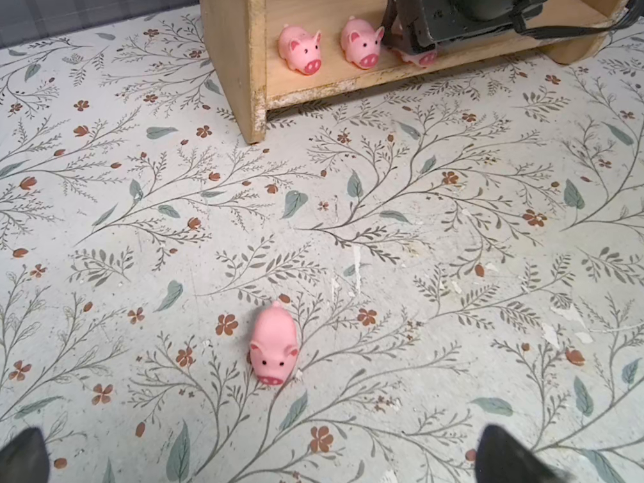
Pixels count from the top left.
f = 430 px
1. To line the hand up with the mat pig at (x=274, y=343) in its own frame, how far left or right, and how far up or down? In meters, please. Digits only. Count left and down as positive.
-0.012, 0.116
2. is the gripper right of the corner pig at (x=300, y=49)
No
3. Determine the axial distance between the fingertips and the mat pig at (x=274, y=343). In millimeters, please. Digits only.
155
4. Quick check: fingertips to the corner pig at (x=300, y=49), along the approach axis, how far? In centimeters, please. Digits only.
32.9
